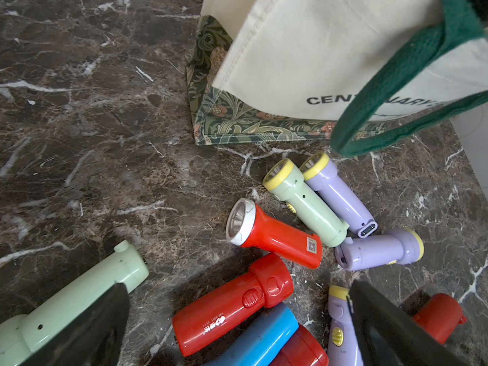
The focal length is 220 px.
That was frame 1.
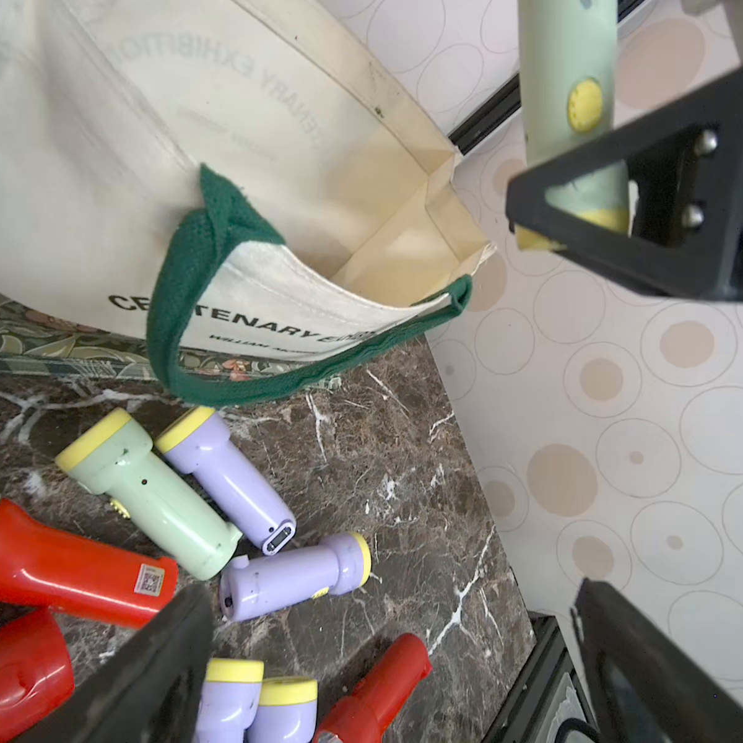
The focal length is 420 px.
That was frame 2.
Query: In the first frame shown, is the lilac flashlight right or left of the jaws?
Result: Right.
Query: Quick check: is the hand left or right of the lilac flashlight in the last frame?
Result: Right.
